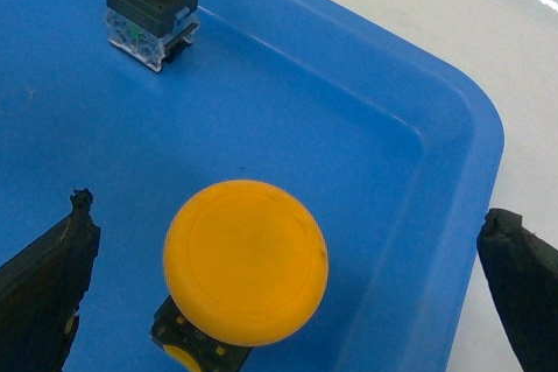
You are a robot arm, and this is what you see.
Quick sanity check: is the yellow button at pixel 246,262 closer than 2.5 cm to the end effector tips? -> yep
